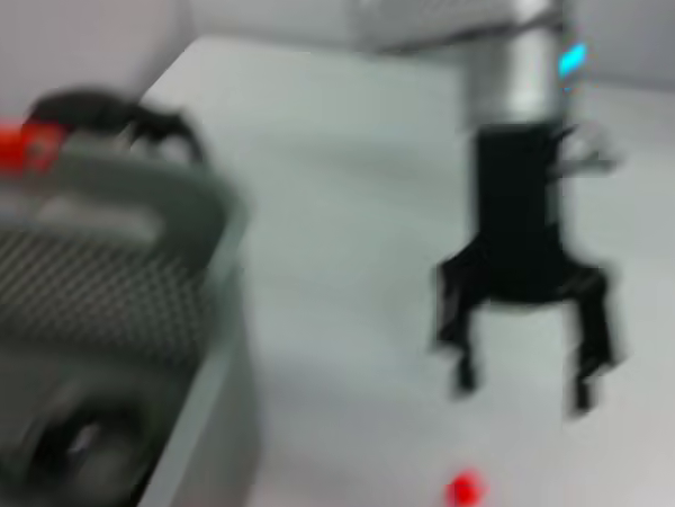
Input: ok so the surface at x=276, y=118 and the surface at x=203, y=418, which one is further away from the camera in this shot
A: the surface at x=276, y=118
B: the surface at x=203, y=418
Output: A
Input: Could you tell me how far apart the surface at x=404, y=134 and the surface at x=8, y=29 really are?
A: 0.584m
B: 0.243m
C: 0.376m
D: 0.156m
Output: C
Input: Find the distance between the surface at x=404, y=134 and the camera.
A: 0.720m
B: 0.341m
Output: A
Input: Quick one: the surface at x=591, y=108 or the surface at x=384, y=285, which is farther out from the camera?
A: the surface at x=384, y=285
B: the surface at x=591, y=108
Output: B
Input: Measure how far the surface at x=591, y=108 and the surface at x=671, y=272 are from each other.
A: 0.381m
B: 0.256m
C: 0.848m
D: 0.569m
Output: B
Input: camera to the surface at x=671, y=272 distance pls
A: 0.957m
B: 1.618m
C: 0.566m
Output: C
